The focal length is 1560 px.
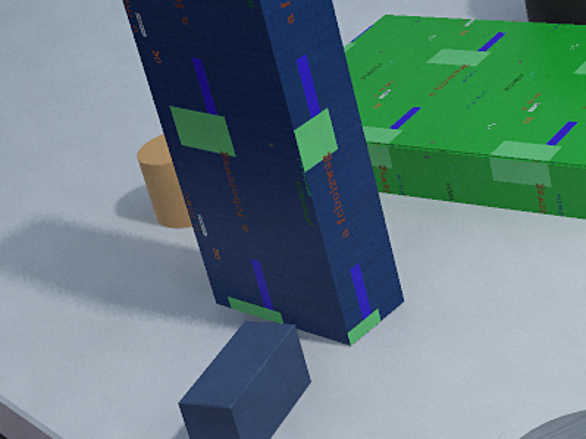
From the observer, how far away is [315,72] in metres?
0.640

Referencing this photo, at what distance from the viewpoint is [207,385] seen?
63.2cm

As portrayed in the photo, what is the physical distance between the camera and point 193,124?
68.5 centimetres

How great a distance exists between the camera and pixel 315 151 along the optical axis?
0.649 meters

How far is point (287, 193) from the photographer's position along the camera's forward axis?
66.3 centimetres

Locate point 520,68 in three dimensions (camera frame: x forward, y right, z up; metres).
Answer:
(0.829, 0.122, 0.081)

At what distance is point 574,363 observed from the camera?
63.7 cm

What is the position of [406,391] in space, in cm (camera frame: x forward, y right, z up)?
(64.9, 4.7, -7.2)

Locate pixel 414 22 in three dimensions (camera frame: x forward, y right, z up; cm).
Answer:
(91.8, 7.2, 11.6)

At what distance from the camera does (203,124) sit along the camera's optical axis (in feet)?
2.229

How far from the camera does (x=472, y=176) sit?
30.06 inches

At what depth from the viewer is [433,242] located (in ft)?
2.459
